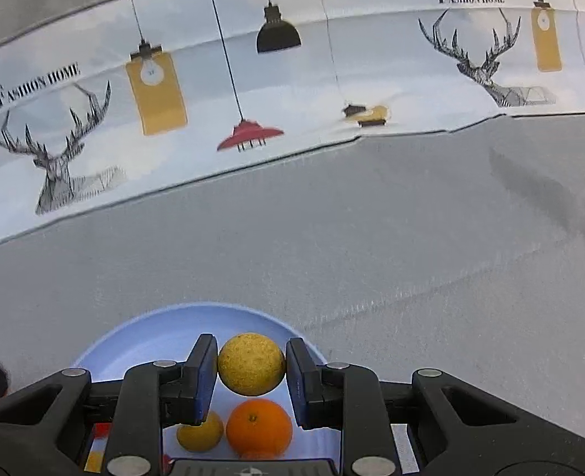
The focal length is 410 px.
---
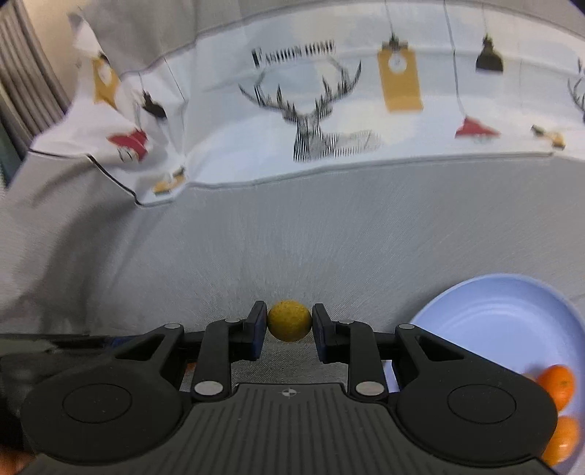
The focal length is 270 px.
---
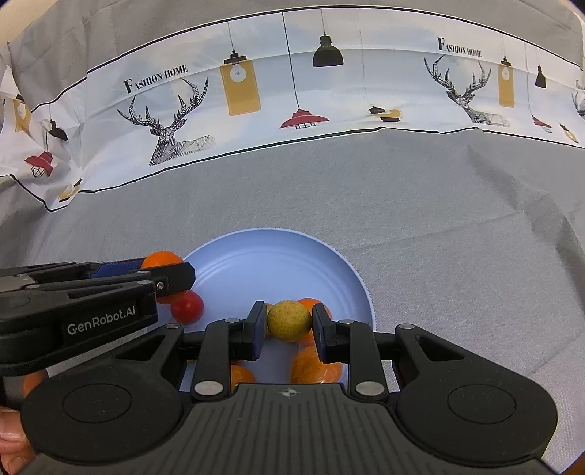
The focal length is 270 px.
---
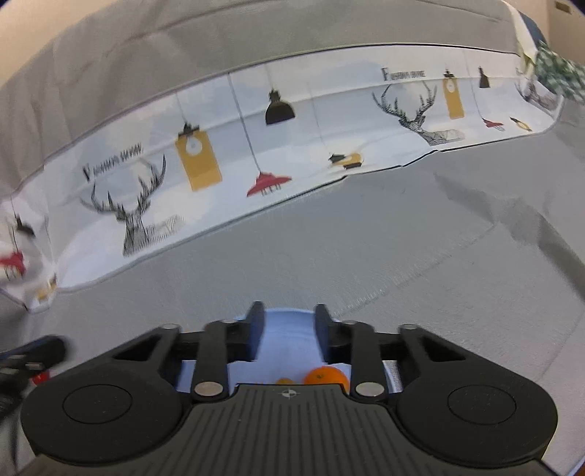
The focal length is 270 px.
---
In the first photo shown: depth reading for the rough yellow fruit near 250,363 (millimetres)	126
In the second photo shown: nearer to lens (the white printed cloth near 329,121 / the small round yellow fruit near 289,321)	small round yellow fruit
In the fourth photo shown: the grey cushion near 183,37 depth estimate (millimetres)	343
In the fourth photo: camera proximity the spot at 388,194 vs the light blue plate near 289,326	light blue plate near 289,326
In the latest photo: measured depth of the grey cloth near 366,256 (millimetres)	312
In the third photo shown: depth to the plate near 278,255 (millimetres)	265
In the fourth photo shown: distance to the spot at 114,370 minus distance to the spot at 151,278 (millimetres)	-289
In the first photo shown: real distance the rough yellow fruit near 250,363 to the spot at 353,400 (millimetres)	52
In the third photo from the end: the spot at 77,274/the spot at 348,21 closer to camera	spot at 77,274
